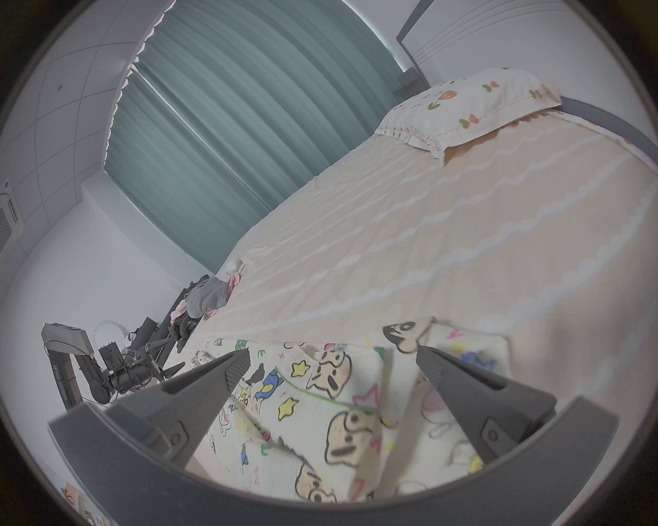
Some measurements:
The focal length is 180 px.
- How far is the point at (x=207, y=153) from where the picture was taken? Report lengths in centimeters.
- 130.9 centimeters
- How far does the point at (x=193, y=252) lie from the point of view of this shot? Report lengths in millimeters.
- 2230 millimeters
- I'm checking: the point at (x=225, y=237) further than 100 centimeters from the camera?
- yep
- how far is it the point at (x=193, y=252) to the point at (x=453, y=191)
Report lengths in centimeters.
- 296.9 centimeters
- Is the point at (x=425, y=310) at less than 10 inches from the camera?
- yep
